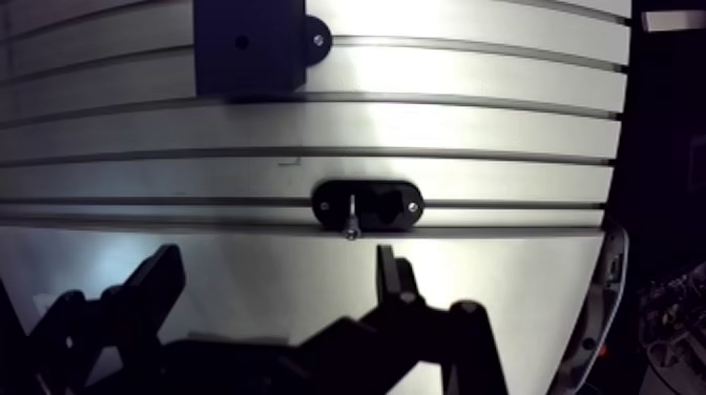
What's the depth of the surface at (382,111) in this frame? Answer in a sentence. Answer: Looking through the camera, the surface at (382,111) is about 13.7 in away.
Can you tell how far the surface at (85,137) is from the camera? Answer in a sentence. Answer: The surface at (85,137) appears at a camera distance of 14.1 in.
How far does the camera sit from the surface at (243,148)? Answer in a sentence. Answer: The depth at the surface at (243,148) is 14.4 in.
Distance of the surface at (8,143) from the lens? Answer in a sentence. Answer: The depth of the surface at (8,143) is 14.1 in.
